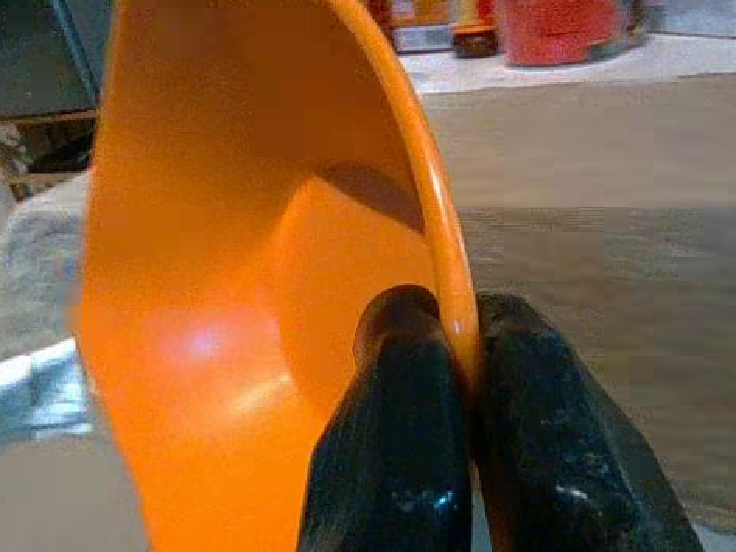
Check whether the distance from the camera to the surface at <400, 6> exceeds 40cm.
Yep.
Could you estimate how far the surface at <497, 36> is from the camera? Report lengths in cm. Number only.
60.7
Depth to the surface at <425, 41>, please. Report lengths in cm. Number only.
69.3
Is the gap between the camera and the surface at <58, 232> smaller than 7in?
Nope.
